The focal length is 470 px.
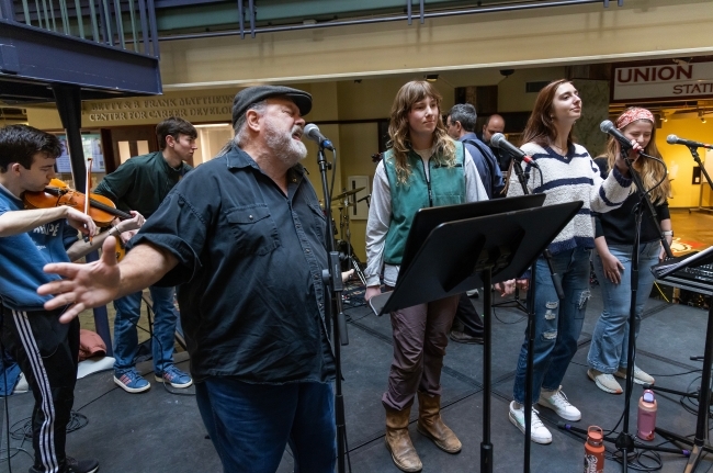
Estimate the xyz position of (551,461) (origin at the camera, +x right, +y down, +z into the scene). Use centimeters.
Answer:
(95, 110, 229)

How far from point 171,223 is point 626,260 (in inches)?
100

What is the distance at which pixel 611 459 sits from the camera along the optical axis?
226cm

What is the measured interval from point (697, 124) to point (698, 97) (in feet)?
24.5

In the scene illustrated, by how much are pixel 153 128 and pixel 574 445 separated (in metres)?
6.34

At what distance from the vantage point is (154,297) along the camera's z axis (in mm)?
3135

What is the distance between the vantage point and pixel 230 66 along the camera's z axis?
14.7ft

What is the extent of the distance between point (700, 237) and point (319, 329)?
902 centimetres

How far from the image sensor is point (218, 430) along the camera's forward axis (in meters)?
1.47

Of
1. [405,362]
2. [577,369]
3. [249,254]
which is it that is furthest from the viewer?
[577,369]

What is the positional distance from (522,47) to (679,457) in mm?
3101

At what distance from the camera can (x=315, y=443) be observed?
1.64 meters

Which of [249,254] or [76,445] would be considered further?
[76,445]

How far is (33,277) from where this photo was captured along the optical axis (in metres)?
2.06

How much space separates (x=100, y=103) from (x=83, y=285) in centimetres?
679

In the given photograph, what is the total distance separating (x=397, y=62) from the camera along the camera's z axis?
411 cm

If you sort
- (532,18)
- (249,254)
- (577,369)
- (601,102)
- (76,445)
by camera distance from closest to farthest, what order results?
1. (249,254)
2. (76,445)
3. (577,369)
4. (532,18)
5. (601,102)

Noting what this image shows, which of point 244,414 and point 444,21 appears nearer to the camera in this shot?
point 244,414

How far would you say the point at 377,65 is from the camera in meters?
4.17

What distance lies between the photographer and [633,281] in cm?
210

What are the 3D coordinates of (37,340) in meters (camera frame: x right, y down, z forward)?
(-1.41, 0.46, 2.07)

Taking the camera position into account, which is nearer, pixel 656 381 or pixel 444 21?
pixel 656 381

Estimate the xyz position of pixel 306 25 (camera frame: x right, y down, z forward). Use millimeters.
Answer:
(-435, -1836, 4066)
